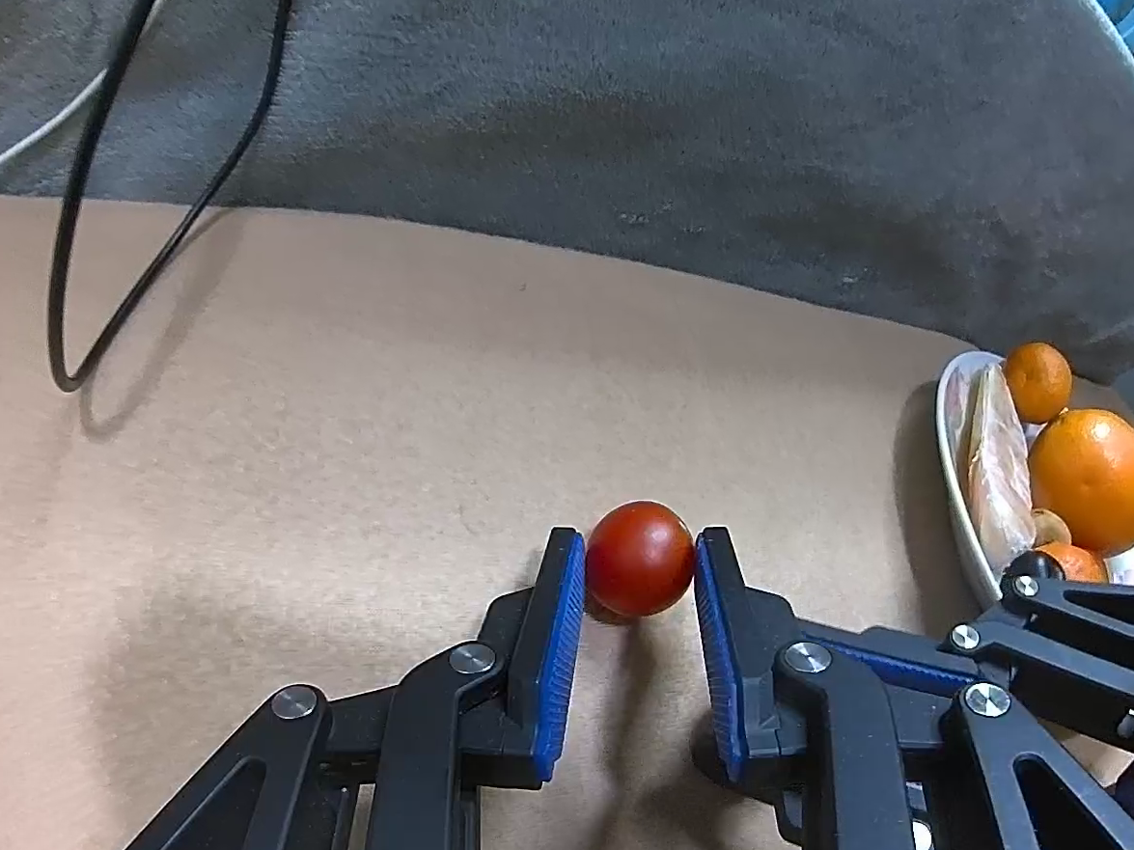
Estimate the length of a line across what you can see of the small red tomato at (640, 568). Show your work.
Actual span ≈ 2.6 cm
Edges: (640, 501), (640, 618)
Apparent span = 618 - 501 = 117 px
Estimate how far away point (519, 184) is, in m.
0.18
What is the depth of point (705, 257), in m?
0.22
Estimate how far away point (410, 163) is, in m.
0.16
